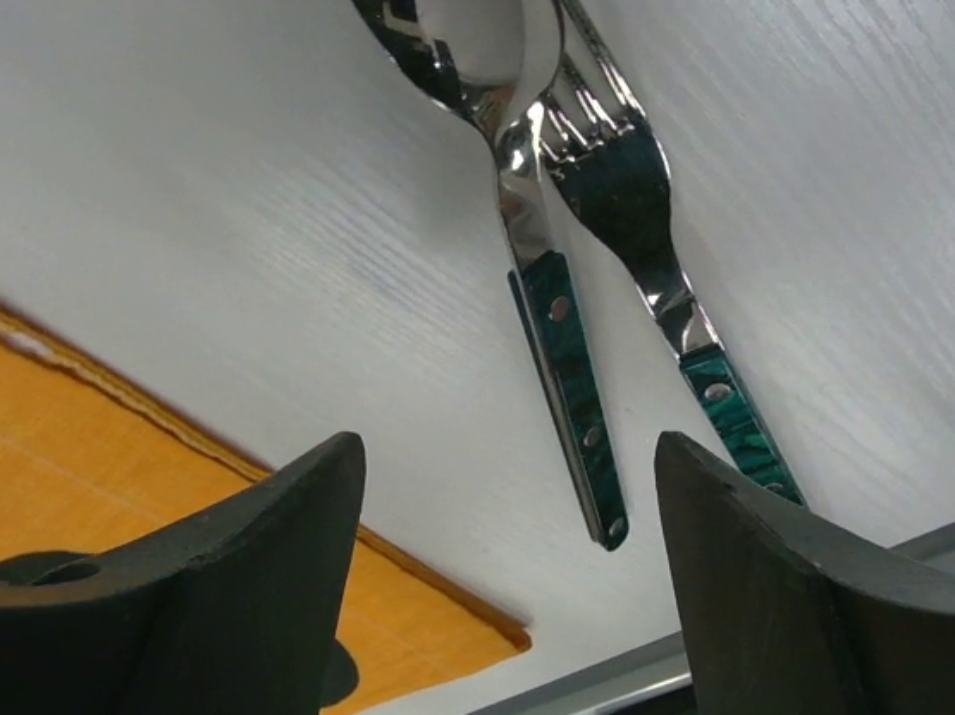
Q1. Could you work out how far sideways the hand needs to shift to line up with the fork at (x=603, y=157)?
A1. right 2.1 centimeters

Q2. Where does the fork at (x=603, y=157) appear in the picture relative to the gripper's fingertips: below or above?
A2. above

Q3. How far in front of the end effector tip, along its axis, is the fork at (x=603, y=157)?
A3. 4.4 centimeters

